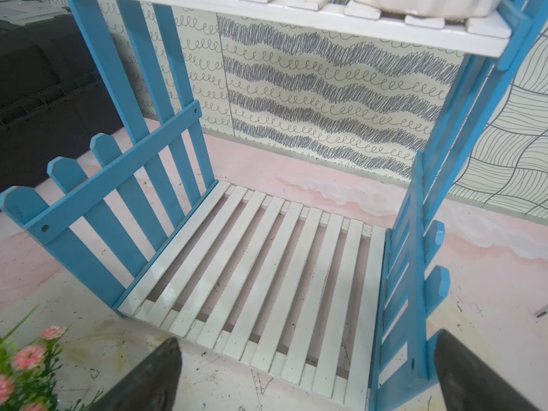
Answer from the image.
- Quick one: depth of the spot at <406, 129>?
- 40.7 cm
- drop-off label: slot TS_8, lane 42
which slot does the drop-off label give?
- the label gives slot TS_8.
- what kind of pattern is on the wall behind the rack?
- dark scribbled wavy bands and loopy lines
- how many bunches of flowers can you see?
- there's one bunch, at the bottom left.
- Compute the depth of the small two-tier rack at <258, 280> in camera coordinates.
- 31.5 cm
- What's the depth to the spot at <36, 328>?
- 31.4 cm
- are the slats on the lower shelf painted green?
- no, the lower shelf's slats are white.
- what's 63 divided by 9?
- it's 7
